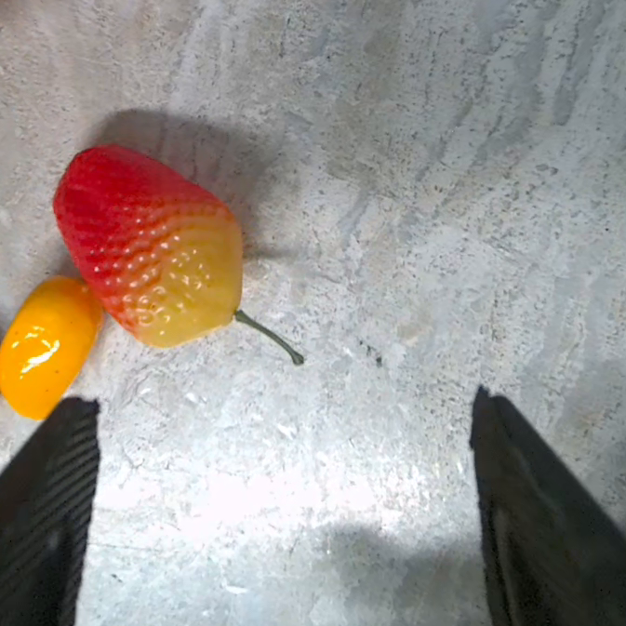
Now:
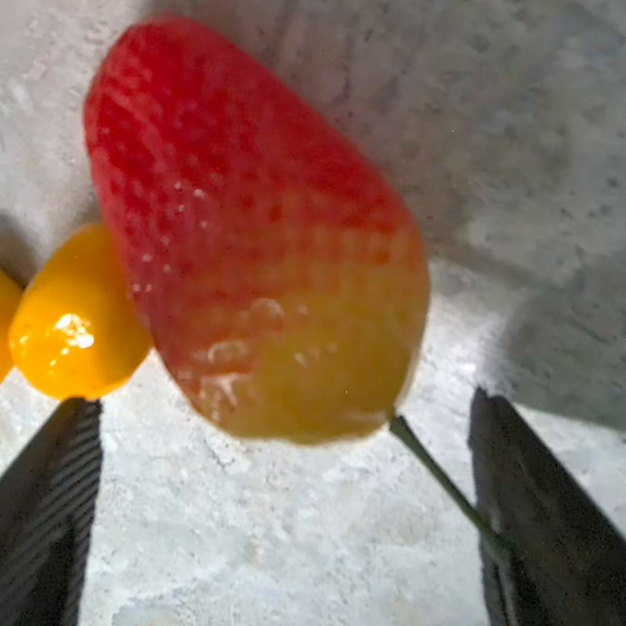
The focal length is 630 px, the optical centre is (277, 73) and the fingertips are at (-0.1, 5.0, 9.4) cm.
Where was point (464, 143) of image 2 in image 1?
[254, 188]
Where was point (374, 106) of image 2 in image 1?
[209, 177]
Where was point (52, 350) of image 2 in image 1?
[29, 360]
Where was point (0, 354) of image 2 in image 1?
out of view
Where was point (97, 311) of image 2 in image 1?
[61, 317]
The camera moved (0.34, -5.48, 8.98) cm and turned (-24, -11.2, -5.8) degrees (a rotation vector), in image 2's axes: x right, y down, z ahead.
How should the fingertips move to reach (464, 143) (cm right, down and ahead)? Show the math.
Match in image 1: (254, 188)
Lens distortion: small
Corrected for the turn = (254, 188) rotated by (24, 11.2, 5.8) degrees = (382, -77)
Shift in y = -77 - 143 = -220 px
Pixels from centre = -77 - 73 = -150 px
Depth = (focal length · move down - pixels from centre · move ahead) / shift = (630 · (-5.48) - (-150) · 8.98) / (-220) = (-3452.4 - (-1347)) / (-220) = -2105.4 / (-220) = 9.6 cm
Right of the camera = (x - centre x) · depth / focal length = (464 - 277) · 9.6 / 630 = 2.8 cm
Down from the camera = (y - centre y) · depth / focal length = (143 - 73) · 9.6 / 630 = 1.1 cm
Offset = (right, down, depth) - fingertips = (2.8, 1.1, 9.6) - (-0.1, 5.0, 9.4) = (2.9, -3.9, 0.2) cm
Would closing now pinch that exact spot? no
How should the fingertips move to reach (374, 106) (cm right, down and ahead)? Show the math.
Match in image 1: (209, 177)
Lens distortion: small
Corrected for the turn = (209, 177) rotated by (24, 11.2, 5.8) degrees = (337, -93)
Shift in y = -93 - 106 = -199 px
Pixels from centre = -93 - 73 = -166 px
Depth = (focal length · move down - pixels from centre · move ahead) / shift = (630 · (-5.48) - (-166) · 8.98) / (-199) = (-3452.4 - (-1490.68)) / (-199) = -1961.72 / (-199) = 9.9 cm
Right of the camera = (x - centre x) · depth / focal length = (374 - 277) · 9.9 / 630 = 1.5 cm
Down from the camera = (y - centre y) · depth / focal length = (106 - 73) · 9.9 / 630 = 0.5 cm
Offset = (right, down, depth) - fingertips = (1.5, 0.5, 9.9) - (-0.1, 5.0, 9.4) = (1.6, -4.5, 0.5) cm
Would closing now pinch that exact spot? no
